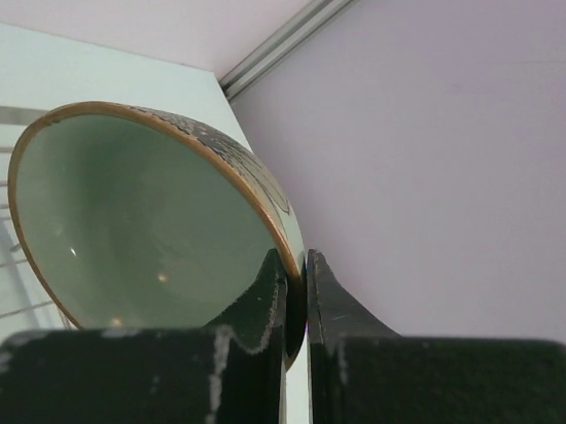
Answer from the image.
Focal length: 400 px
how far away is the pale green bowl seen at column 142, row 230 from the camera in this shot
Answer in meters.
Looks like 0.185 m.

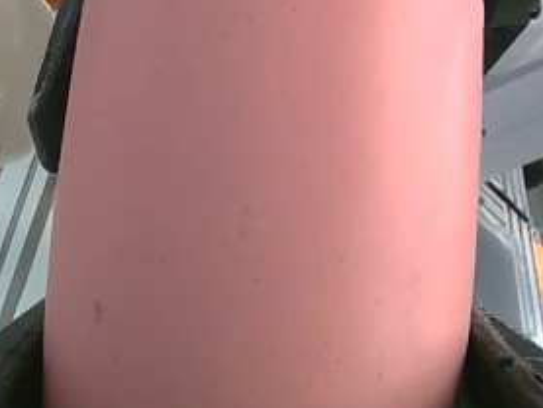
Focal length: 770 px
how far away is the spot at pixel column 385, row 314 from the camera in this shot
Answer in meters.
Looks like 0.102 m.

